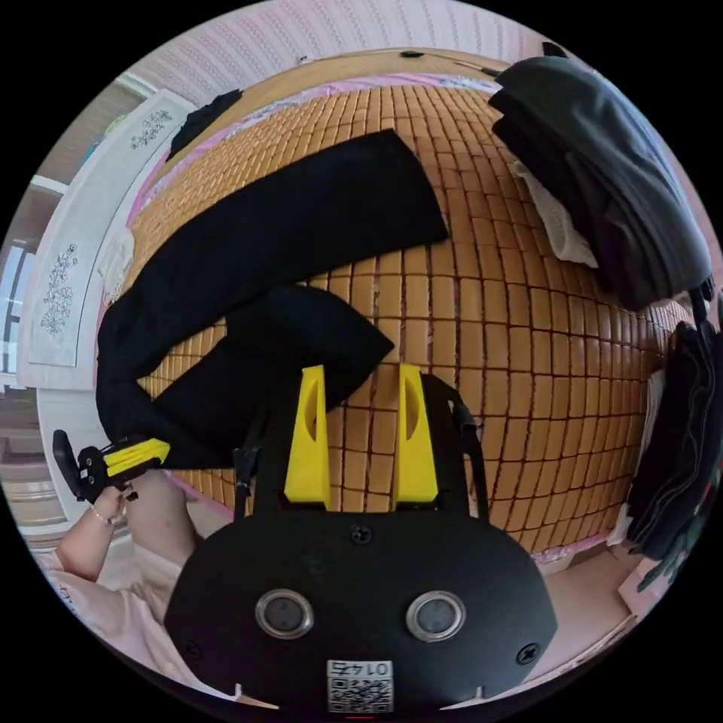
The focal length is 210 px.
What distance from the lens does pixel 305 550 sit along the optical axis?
4.0 centimetres

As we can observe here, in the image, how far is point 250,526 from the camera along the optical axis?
0.143ft

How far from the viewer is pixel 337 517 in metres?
0.048

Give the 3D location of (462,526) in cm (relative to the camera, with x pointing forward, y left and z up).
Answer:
(4.4, -2.7, -4.2)

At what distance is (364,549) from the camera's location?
40 mm

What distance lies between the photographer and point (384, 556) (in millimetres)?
39

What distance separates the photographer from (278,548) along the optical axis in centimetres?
3.9

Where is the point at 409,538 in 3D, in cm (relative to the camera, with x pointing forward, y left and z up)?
(4.2, -1.2, -4.2)

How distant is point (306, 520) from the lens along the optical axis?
0.047 m

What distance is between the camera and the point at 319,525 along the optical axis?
45 mm

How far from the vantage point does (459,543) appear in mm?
40
